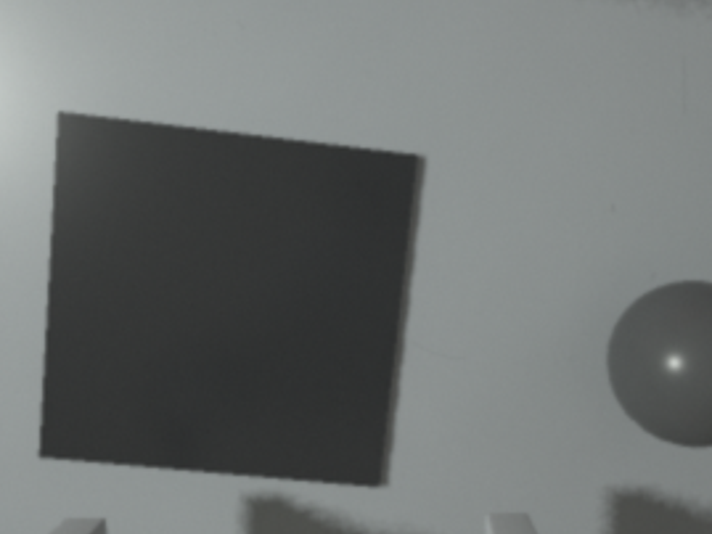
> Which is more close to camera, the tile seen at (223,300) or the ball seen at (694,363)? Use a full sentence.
The tile seen at (223,300) and the ball seen at (694,363) differ in depth, and the closer of them is the ball.
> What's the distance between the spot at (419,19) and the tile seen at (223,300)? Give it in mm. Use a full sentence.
The straight-line distance between the spot at (419,19) and the tile seen at (223,300) is 85 mm.
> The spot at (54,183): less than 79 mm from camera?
No
